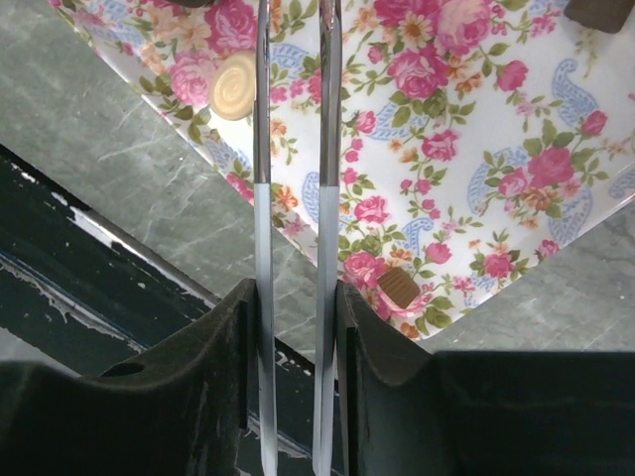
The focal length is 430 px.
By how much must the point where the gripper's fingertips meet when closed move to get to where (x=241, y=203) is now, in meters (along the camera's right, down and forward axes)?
(-0.041, -0.039, 0.116)

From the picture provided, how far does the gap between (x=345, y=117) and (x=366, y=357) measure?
0.181 metres

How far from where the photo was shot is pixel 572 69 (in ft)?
0.727

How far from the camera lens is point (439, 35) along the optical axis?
21.8cm

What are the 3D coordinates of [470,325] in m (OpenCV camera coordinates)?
(0.104, 0.059, 0.292)

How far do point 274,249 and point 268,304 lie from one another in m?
0.141

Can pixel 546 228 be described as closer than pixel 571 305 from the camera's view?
Yes

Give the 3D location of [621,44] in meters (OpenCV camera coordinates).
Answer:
(0.155, -0.099, 0.216)

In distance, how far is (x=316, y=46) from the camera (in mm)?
223

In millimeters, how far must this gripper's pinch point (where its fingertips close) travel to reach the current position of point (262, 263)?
20

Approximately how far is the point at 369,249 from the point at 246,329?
165 millimetres

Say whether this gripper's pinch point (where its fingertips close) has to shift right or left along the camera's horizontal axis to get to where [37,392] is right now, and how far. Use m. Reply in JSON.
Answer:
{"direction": "left", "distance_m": 0.017}

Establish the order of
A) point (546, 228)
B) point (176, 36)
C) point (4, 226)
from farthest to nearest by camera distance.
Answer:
point (4, 226), point (546, 228), point (176, 36)

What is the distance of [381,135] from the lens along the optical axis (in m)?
0.239

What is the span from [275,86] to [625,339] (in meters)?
0.282

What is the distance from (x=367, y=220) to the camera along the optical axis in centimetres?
26.1

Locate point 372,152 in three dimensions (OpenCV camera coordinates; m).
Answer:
(0.031, -0.049, 0.244)

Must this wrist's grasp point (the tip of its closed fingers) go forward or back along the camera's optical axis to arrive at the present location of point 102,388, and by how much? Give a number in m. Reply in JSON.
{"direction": "back", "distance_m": 0.107}

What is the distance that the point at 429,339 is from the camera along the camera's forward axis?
0.976 feet

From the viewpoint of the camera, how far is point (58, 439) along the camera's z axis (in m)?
0.038

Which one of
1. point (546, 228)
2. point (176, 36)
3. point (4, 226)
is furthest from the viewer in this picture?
point (4, 226)

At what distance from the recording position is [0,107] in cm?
24.9

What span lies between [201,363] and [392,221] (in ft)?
0.649

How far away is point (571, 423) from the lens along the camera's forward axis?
0.100 feet

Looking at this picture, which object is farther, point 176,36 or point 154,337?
point 154,337

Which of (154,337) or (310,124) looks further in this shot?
(154,337)

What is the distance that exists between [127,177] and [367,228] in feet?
0.492
